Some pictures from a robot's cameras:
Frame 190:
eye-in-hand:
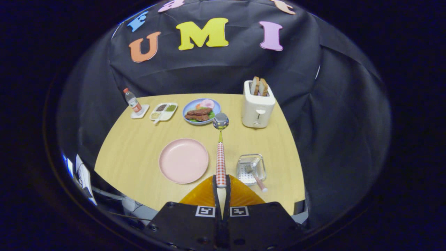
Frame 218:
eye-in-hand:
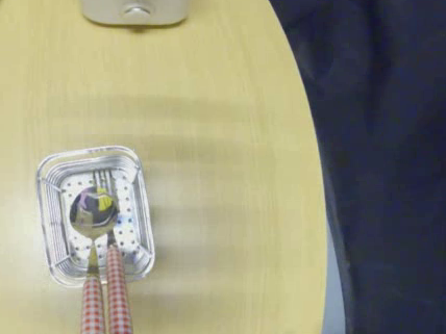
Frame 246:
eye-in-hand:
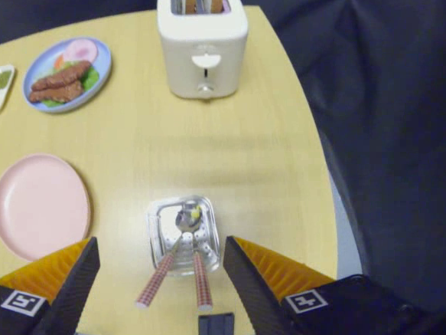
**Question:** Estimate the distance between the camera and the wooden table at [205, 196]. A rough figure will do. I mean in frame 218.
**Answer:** The depth is 340 millimetres.

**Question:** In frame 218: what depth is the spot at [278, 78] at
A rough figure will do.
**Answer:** About 416 millimetres.

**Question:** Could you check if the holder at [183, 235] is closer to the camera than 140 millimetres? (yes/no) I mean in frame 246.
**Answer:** No.

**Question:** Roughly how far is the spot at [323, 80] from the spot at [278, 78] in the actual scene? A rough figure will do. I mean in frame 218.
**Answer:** Around 658 millimetres, point to point.

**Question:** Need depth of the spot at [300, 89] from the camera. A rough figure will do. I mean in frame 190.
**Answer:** Depth: 750 millimetres.

